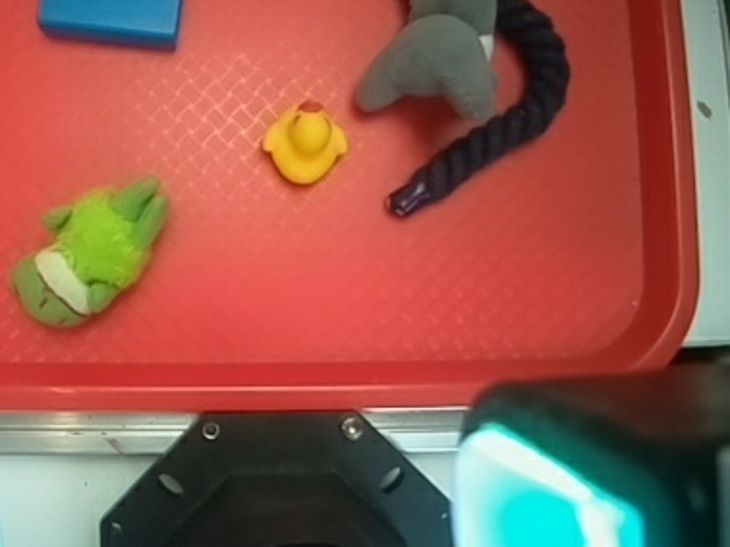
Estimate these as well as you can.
### Say the depth of the fuzzy green plush located at (93,258). Use centimetres.
It's roughly 23cm from the lens.

### I want to know how far the yellow duck located at (304,145) is from the camera. Use centimetres.
I'd estimate 26cm.

### How far is the point at (705,138) from where the picture was taken (centimetres)?
About 33cm.

### Estimate depth: the blue block located at (112,6). Use centimetres.
Looks like 25cm.

### What's the camera's distance to the point at (140,105) (centimetres)?
Looks like 27cm.

### How far is the fuzzy green plush located at (93,258) from the point at (487,26) (centimetres)?
Around 19cm, point to point.

